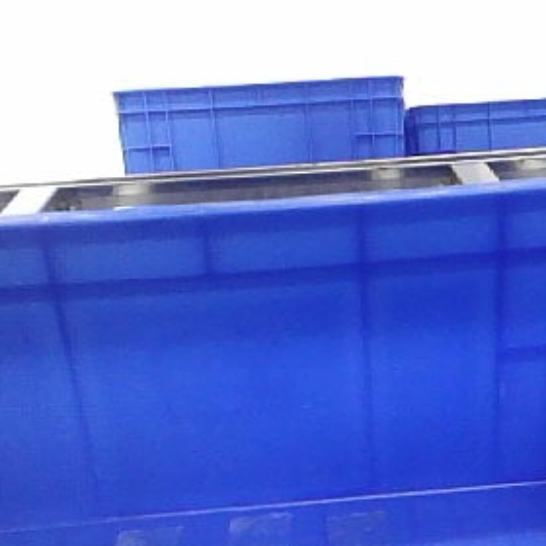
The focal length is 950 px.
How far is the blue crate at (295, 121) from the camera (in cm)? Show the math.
Real size ≈ 36.7 cm
Edge pixels: (121, 133), (402, 116)
Apparent size = sqrt((402 - 121)^2 + (133 - 116)^2) = 282 px
Depth = focal length * real size / apparent size = 950 * 36.7 / 282 = 123.6 cm
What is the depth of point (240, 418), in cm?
45.1
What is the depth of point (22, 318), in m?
0.421
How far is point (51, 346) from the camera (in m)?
0.428
